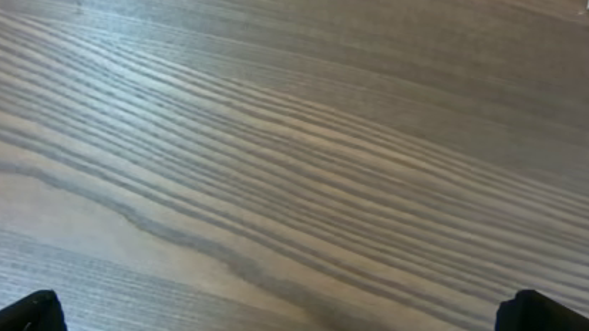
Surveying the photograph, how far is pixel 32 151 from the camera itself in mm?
328

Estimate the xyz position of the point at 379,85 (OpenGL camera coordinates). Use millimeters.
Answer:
(62, 58, -337)

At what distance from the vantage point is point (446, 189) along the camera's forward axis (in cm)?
33.2

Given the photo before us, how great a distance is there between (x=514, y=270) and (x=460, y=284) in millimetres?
40

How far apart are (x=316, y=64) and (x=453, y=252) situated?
0.166 m

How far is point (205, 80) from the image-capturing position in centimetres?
33.4

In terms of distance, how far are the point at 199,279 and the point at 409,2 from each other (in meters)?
0.253

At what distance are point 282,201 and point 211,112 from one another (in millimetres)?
82

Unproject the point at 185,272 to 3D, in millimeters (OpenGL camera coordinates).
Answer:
(-76, -75, -325)

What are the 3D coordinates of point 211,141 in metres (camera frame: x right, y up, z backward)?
(-0.060, 0.018, -0.331)

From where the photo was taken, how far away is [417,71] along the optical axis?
33.8 centimetres

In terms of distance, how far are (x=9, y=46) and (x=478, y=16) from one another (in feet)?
1.144

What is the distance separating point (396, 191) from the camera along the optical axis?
1.088 feet

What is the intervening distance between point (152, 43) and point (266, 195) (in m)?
0.139

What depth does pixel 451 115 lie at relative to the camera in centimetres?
33.6

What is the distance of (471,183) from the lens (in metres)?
0.333

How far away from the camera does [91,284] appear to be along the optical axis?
0.323 meters

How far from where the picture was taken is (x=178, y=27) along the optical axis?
0.336 metres
